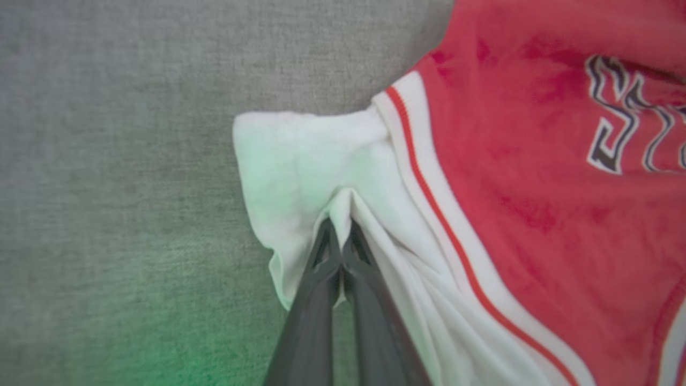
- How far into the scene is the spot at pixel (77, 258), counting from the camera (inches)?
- Around 3.3 in.
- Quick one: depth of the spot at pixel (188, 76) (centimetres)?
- Around 10.0 cm.
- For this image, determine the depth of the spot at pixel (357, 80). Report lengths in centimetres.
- Around 11.2 cm.
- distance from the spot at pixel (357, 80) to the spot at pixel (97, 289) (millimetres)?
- Around 122 mm.
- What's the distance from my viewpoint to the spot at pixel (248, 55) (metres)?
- Around 0.105 m.
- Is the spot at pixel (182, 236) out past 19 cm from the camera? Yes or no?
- No.
